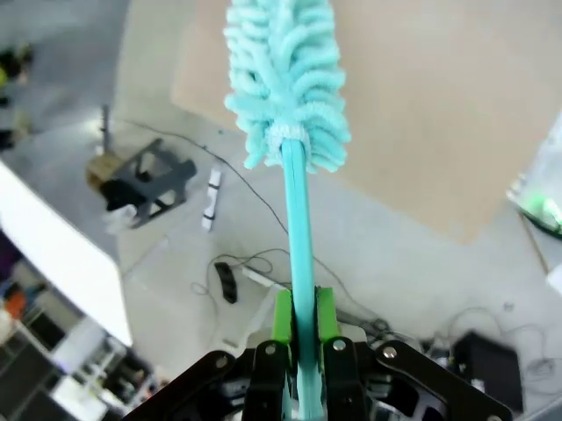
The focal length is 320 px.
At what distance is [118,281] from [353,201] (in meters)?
1.075

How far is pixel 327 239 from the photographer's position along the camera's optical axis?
1.658 m

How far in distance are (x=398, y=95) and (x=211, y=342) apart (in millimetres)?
2755

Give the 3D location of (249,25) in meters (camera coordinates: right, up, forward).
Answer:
(-0.017, 0.089, 0.130)

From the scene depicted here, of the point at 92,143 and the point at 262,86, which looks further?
the point at 92,143

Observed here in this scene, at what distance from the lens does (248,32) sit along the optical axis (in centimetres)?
13.0

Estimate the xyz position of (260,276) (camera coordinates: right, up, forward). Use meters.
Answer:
(-0.160, -0.376, 1.957)

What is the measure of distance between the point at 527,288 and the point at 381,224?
931 millimetres

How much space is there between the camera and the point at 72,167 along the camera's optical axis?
2249 mm

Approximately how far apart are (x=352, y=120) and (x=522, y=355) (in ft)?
7.008

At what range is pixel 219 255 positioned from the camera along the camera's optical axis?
2.027 m

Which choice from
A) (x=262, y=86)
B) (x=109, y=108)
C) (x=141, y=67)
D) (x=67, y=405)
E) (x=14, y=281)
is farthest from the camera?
(x=14, y=281)

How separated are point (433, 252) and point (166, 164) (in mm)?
1488

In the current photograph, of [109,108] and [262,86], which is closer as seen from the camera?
[262,86]

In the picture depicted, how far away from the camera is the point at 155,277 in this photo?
245.9 cm

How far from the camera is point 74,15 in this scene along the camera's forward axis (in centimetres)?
151.3

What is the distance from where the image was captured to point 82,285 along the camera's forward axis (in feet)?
3.791

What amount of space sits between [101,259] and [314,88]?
1060 millimetres

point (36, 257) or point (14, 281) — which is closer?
point (36, 257)

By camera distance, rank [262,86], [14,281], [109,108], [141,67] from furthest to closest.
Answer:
[14,281] → [109,108] → [141,67] → [262,86]

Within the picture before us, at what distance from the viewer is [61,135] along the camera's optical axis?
212.1 centimetres

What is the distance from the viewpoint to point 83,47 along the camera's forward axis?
1.631 meters

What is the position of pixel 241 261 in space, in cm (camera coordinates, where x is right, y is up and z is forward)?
(-27.6, -28.4, 197.0)
